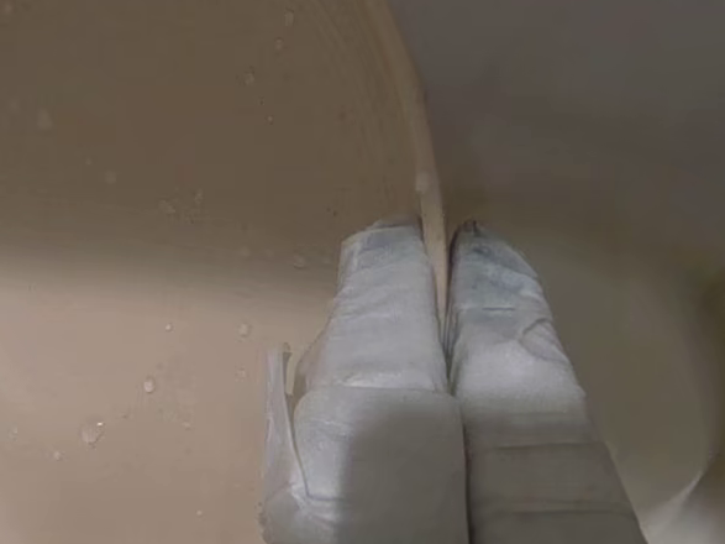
The cream plate seen at x=57, y=282 lies at roughly 6.9 inches from the camera.
Measured point to point, the cream plate seen at x=57, y=282 and the spot at pixel x=135, y=167 are 1.3 inches apart.
Seen from the camera, the spot at pixel x=64, y=194 lies at a depth of 6.6 inches.
Of the spot at pixel x=267, y=55 and the spot at pixel x=96, y=277, the one farther from the camera is the spot at pixel x=96, y=277.
